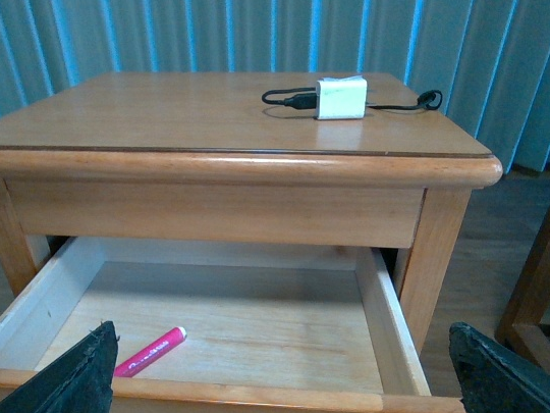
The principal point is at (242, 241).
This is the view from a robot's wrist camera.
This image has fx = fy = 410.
Operator: Along the camera axes (x right, y down, z forward), how far is the white adaptor from the camera in each direction? Give signed values in mm.
Robot: [96, -143, 400]
